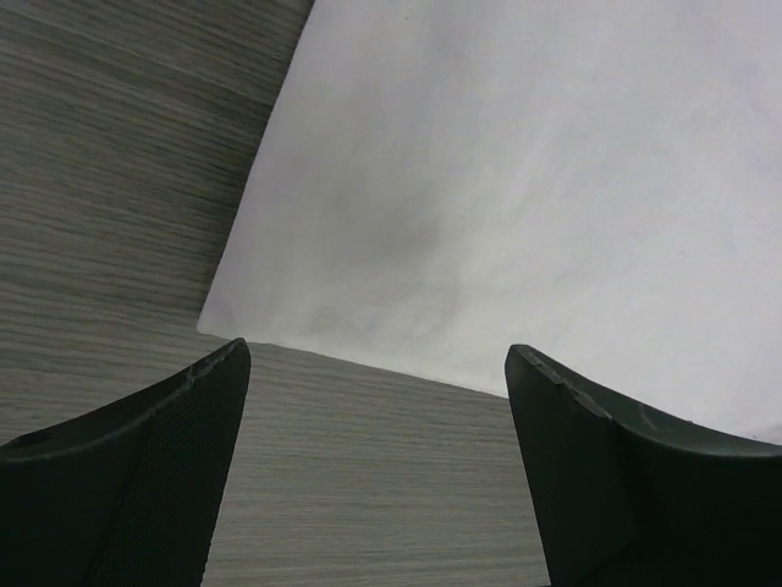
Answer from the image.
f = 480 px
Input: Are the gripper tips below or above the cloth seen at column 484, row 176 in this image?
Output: below
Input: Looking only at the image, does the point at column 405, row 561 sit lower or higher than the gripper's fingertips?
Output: lower
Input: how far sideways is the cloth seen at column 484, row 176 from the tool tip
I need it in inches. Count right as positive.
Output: 1.4
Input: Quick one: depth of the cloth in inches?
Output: 6.7
